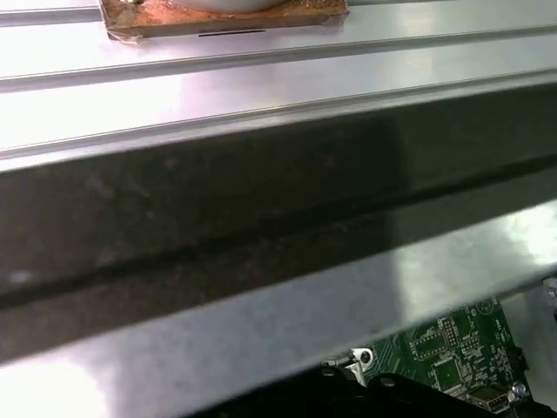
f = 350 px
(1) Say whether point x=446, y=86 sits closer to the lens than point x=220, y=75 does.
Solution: no
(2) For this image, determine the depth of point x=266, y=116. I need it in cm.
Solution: 21.4
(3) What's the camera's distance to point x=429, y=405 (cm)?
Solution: 9.3
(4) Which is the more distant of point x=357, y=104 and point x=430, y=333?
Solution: point x=357, y=104
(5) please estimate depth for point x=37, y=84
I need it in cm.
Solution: 18.2
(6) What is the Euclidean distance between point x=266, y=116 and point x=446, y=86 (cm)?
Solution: 14.0
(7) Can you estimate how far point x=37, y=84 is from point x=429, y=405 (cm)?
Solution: 22.6
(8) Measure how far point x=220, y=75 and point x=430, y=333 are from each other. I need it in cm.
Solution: 19.4
